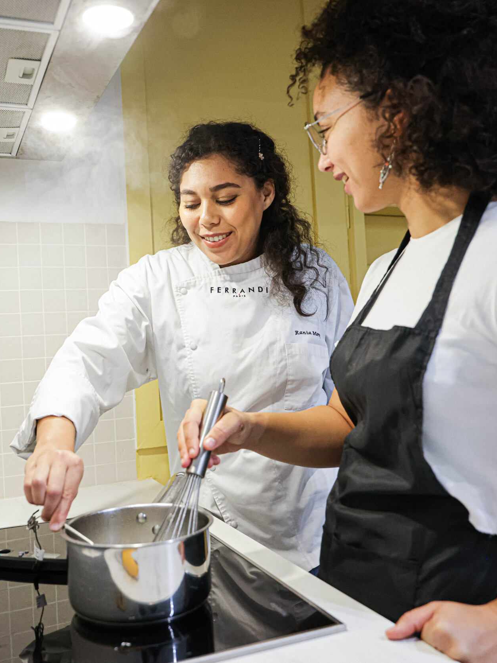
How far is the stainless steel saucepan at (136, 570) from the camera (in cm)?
75.3
